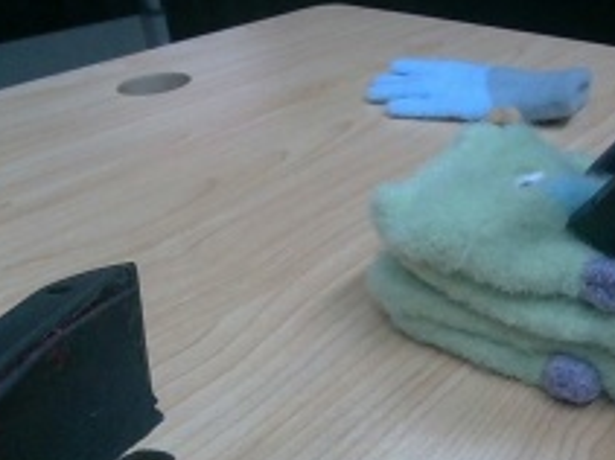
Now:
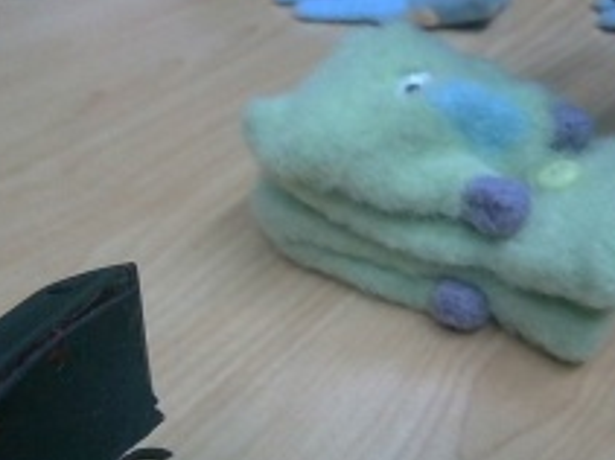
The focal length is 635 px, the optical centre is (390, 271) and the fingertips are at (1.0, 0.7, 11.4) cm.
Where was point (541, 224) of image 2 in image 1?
out of view
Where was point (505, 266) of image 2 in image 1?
out of view
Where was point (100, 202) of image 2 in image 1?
[223, 276]
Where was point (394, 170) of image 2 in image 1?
[516, 254]
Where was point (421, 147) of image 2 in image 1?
[539, 233]
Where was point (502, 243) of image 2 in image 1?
out of view
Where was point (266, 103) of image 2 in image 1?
[396, 191]
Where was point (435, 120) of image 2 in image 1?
[552, 210]
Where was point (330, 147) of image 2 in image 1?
[457, 233]
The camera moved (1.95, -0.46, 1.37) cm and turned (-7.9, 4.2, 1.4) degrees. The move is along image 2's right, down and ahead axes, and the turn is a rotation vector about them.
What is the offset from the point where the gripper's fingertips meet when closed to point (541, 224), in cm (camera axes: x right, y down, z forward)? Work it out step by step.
Match in image 1: out of view, so can't triangulate
Depth by eye ≈ 15.2 cm
Right of the camera = (x - centre x) * depth / focal length = (541 - 390) * 15.2 / 635 = 3.6 cm
Down from the camera = (y - centre y) * depth / focal length = (224 - 271) * 15.2 / 635 = -1.1 cm
From the fingertips = (right, down, depth) - fingertips = (3.6, -1.1, 15.2) - (1.0, 0.7, 11.4) = (2.6, -1.8, 3.8) cm
Is that point where the fingertips would close? no
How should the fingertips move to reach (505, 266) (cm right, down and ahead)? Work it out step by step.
Match in image 1: out of view, so can't triangulate
Depth by eye ≈ 15.4 cm
Right of the camera = (x - centre x) * depth / focal length = (505 - 390) * 15.4 / 635 = 2.8 cm
Down from the camera = (y - centre y) * depth / focal length = (266 - 271) * 15.4 / 635 = -0.1 cm
From the fingertips = (right, down, depth) - fingertips = (2.8, -0.1, 15.4) - (1.0, 0.7, 11.4) = (1.8, -0.8, 4.0) cm
Is that point where the fingertips would close? no
